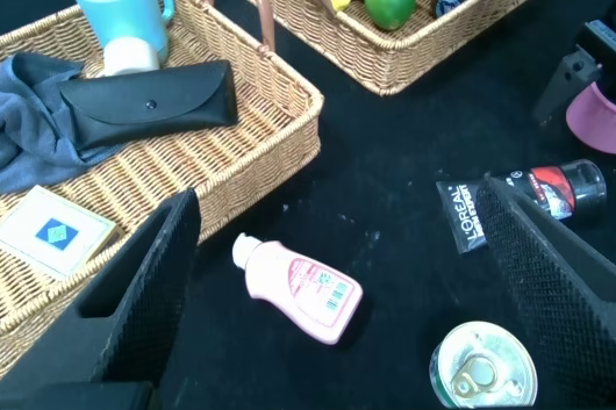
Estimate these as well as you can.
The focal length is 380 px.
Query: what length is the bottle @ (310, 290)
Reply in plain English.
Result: Best guess, 0.110 meters.
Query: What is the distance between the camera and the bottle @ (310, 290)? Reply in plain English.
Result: Maybe 0.292 meters.
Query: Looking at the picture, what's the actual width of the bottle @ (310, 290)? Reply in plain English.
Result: Something like 0.046 meters.
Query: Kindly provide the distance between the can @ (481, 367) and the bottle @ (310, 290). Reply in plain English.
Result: About 0.131 meters apart.
